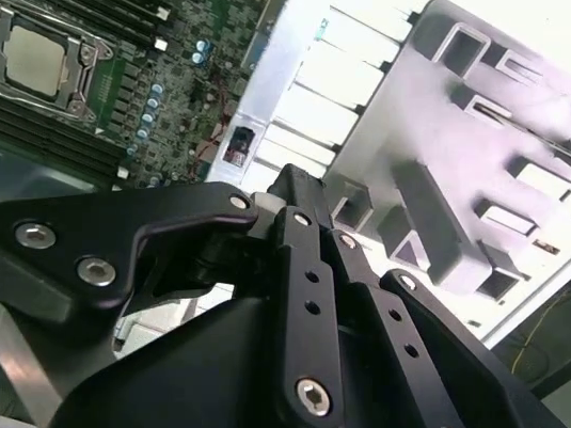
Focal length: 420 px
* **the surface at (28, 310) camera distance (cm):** 6.9
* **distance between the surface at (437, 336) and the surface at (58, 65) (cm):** 32.8
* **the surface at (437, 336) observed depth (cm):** 11.0
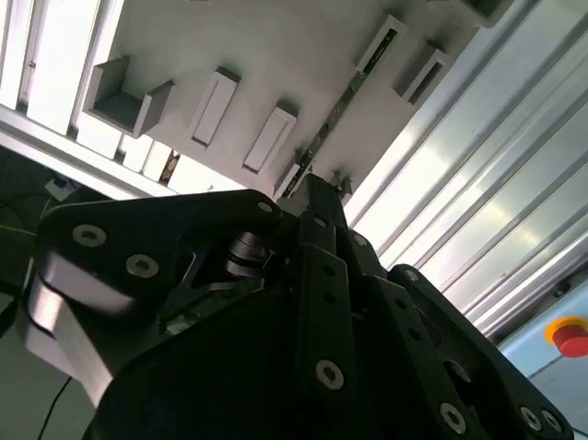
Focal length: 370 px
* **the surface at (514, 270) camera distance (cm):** 34.3
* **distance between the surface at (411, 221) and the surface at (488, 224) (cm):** 6.6
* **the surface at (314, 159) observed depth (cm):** 28.1
